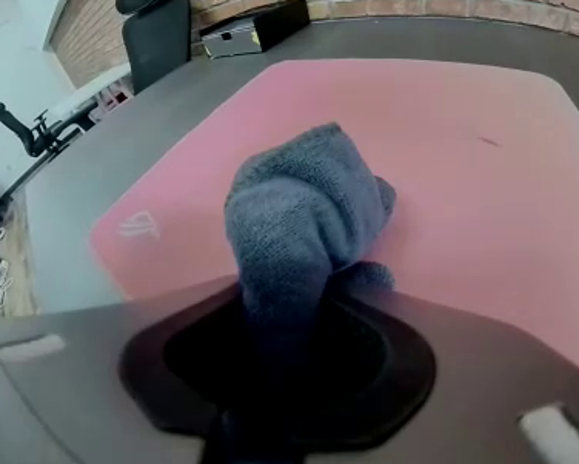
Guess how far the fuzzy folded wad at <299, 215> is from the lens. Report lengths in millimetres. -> 90 millimetres.
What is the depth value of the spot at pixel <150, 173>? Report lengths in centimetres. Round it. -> 24 centimetres.
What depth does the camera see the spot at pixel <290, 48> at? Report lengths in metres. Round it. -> 0.38 metres.
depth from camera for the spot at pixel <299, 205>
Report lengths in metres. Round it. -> 0.09 metres.
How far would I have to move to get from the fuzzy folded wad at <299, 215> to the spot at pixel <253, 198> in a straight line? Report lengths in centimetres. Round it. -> 2 centimetres.
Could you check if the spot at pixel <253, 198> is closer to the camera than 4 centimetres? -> No.
